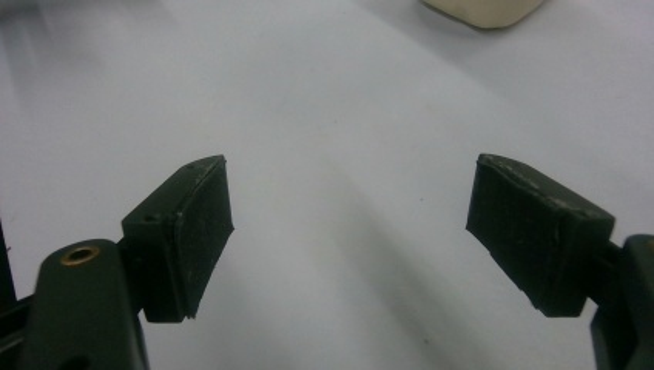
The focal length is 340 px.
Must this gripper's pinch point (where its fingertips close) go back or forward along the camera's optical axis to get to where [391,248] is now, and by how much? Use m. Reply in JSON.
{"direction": "forward", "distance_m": 0.040}

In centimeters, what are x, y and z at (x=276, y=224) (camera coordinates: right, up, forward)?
(-2.4, -1.9, 16.7)

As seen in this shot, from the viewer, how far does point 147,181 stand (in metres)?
0.195

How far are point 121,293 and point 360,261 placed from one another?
0.107m

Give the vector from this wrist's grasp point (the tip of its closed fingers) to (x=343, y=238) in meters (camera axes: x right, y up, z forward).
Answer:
(-0.001, -0.016, 0.046)

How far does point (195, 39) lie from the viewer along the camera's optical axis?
26.1cm

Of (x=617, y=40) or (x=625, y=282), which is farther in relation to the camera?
(x=617, y=40)

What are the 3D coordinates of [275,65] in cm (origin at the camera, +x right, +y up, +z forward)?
(-3.5, 8.3, 23.0)

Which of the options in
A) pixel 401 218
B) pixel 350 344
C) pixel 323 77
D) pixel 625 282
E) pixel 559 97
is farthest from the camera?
pixel 323 77

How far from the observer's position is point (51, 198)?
199 millimetres

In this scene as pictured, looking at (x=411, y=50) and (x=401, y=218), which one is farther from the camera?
(x=411, y=50)

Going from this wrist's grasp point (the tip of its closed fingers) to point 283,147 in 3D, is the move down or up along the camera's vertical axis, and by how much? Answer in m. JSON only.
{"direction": "up", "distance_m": 0.030}

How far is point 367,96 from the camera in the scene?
8.00 inches

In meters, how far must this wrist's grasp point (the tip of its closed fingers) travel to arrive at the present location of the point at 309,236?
0.054

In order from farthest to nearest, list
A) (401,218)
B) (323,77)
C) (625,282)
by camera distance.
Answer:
1. (323,77)
2. (401,218)
3. (625,282)

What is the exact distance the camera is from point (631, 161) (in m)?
0.155

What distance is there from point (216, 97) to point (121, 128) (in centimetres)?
6.7

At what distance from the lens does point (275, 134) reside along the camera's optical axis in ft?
0.650

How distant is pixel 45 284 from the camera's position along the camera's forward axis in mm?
61

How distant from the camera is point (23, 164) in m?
0.218

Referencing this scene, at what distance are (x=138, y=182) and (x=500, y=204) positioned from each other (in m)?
0.189

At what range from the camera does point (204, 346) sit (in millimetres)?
142

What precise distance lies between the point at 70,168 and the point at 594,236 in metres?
0.260

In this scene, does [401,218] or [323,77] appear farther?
[323,77]

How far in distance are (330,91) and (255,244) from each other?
0.106 metres

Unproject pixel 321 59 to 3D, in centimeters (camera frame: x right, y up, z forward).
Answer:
(-0.3, 8.6, 22.6)

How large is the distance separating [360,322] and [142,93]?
214 millimetres
